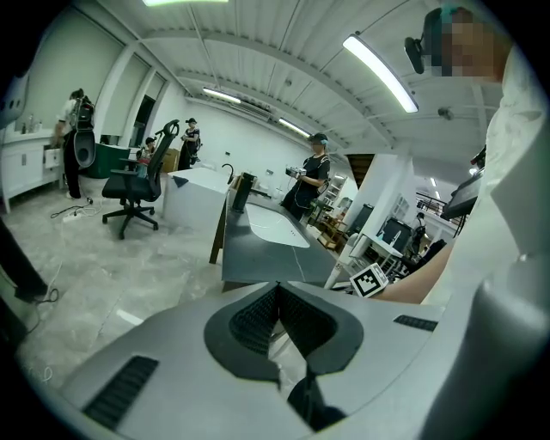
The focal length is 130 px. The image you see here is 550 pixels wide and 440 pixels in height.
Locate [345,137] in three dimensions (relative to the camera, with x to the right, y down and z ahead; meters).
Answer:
(1.999, -2.400, 3.174)

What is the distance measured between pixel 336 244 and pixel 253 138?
13.832 feet

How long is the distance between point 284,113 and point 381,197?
3.244m

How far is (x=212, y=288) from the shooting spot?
3.008 ft

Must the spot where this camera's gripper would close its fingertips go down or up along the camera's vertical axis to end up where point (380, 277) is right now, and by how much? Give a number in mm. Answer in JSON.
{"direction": "down", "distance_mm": 86}

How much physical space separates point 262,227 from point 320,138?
154.3 cm

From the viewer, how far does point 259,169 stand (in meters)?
4.538

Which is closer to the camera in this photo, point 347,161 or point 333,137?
point 333,137

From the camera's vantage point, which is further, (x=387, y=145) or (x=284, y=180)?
(x=284, y=180)

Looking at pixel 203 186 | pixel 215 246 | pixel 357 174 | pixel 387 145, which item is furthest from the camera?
pixel 357 174

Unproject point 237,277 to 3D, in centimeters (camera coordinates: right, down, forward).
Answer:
(-8.3, 12.4, 25.9)

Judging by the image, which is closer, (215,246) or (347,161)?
(215,246)

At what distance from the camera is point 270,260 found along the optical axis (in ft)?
1.175

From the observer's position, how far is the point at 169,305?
2.040 ft

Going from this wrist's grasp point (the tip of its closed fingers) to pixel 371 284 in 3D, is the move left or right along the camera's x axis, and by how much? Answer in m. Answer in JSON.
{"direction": "right", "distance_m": 0.216}

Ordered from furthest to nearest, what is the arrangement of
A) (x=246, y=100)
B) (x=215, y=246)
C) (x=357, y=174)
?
(x=357, y=174) > (x=246, y=100) > (x=215, y=246)

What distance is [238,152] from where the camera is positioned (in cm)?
418.1

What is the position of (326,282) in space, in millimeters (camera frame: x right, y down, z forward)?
(155, 194, 361)

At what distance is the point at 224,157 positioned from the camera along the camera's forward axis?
13.606 ft

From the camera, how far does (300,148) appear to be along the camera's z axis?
176.80 inches

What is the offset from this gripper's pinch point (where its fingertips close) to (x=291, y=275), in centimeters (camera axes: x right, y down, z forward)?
(3.3, 9.9, 22.5)

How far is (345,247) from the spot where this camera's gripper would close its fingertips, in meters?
0.299

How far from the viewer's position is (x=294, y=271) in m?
0.352

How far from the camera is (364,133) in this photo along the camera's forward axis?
2.458 metres

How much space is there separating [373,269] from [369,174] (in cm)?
353.9

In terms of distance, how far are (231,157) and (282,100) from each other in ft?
8.084

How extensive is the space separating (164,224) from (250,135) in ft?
13.396
